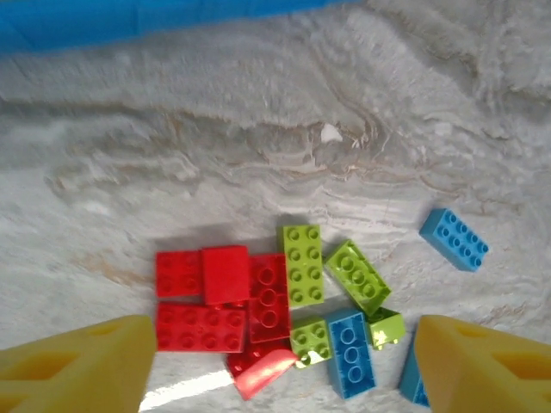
In the comparison of the lime green brick located at (347, 264) and the blue brick located at (444, 231), the gripper's nearest is the lime green brick.
The axial distance from the jaws to the studded green brick located at (301, 240) is 0.16 metres.
From the hand's current position, the studded green brick located at (301, 240) is to the right.
